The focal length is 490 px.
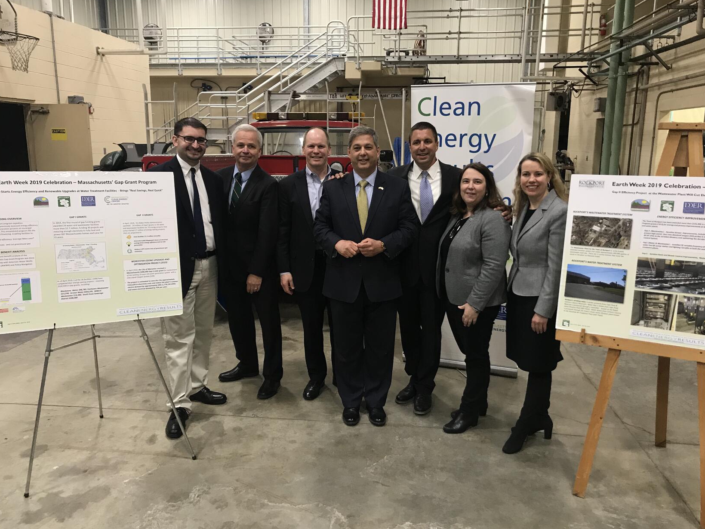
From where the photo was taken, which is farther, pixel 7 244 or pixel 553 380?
pixel 553 380

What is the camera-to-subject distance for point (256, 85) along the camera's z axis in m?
13.9

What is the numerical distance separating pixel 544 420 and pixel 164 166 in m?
2.73

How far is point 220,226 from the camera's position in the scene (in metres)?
3.09

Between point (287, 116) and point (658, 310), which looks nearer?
point (658, 310)

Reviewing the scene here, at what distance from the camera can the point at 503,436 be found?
9.72 ft

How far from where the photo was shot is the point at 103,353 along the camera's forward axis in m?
4.24

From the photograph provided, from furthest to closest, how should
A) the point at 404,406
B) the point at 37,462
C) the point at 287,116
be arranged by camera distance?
the point at 287,116, the point at 404,406, the point at 37,462

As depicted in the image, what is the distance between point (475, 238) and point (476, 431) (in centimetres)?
122

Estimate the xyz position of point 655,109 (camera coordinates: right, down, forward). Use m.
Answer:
(4.37, -2.23, 6.98)

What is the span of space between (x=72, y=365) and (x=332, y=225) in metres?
2.63

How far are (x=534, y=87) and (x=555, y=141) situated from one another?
371 inches

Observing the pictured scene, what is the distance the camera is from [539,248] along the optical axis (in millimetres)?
2514

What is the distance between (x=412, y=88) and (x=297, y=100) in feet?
18.5

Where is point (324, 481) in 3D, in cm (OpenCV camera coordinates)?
(-15, 113, 252)

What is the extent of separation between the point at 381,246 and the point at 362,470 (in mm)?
1231

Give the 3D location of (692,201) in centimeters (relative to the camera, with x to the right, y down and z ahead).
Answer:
(148, -27, 211)

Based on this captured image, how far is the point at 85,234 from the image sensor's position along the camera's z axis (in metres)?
2.41

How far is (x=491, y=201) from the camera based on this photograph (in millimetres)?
2798

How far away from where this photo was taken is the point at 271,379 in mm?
3485

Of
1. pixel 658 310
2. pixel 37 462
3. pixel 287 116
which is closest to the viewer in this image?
pixel 658 310

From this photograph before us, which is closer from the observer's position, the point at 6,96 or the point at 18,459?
the point at 18,459

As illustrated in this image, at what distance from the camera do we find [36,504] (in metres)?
2.35
